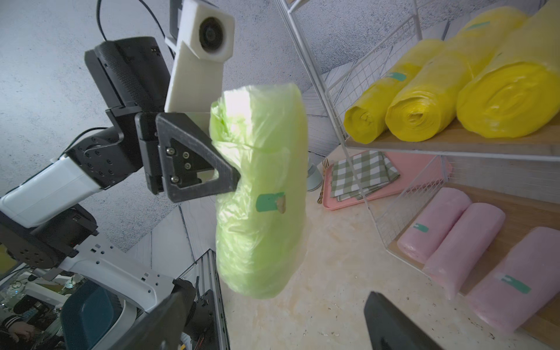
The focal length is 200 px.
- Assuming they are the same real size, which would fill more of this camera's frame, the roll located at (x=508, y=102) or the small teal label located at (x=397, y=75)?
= the roll
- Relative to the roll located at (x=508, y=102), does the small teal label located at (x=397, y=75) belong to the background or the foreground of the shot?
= the background
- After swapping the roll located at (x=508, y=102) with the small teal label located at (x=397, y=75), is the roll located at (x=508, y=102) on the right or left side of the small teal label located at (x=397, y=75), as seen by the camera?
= left
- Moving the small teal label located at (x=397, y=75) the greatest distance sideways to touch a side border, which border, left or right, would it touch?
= left
